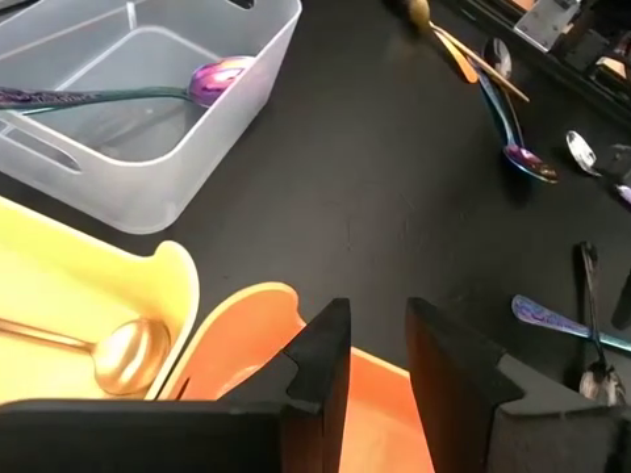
farther item, the iridescent purple-teal spoon at pixel (214, 80) vs the gold spoon at pixel (128, 351):
The iridescent purple-teal spoon.
camera range to the yellow bin at pixel (30, 284):
233 mm.
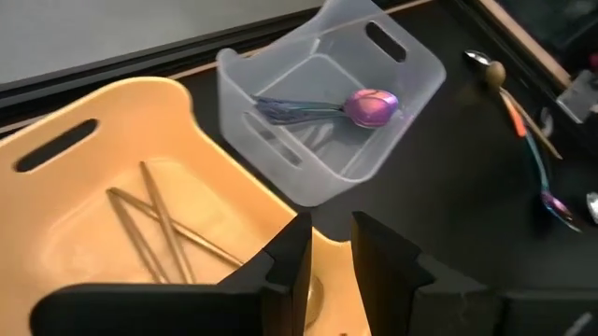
farther item, the yellow bin at pixel (84, 205) vs point (501, 73):
Point (501, 73).
camera range to point (66, 188):
190 mm.
